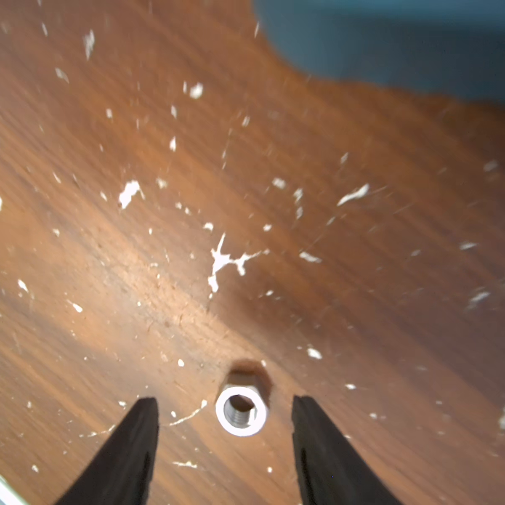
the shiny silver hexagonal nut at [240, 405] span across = 1.0 in
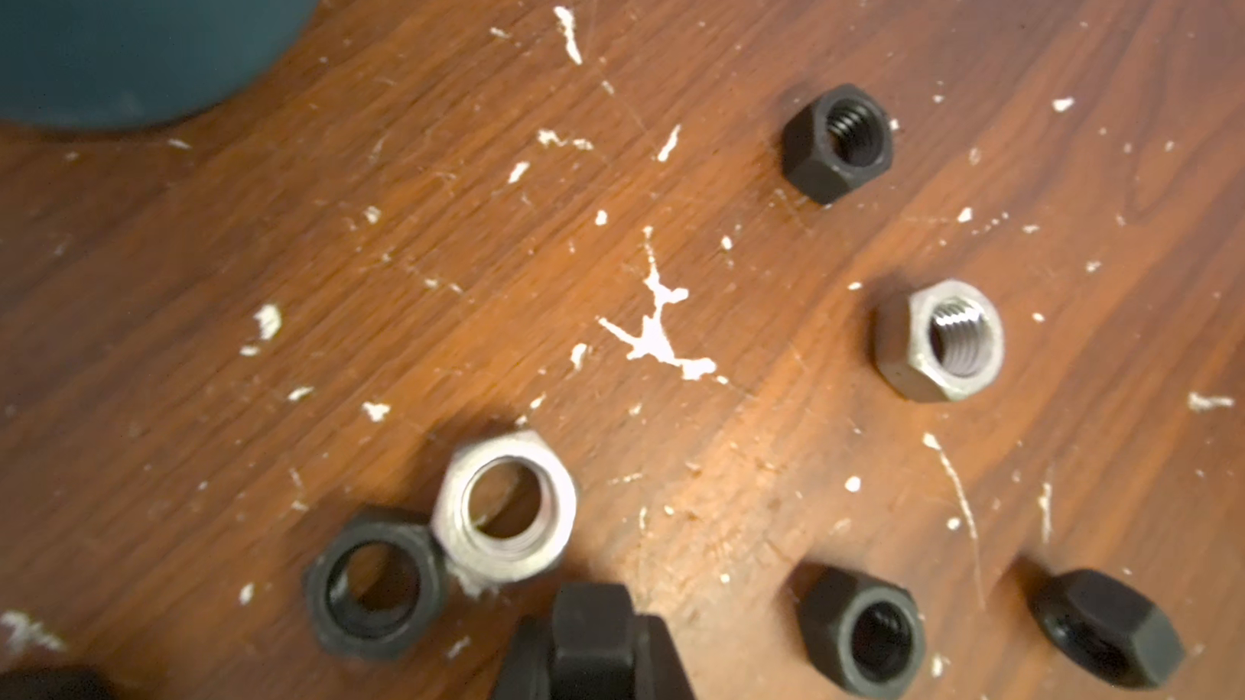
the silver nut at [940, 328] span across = 1.1 in
